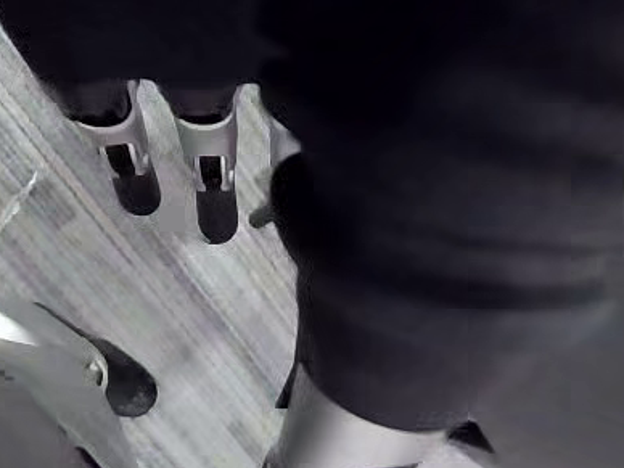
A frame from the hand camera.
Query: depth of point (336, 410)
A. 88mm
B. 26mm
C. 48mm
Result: A
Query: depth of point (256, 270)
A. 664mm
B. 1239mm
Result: A
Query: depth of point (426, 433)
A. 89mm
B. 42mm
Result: A
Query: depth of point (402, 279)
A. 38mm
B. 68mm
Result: B
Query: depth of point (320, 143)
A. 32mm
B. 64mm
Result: B
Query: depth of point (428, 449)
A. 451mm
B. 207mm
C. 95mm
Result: C
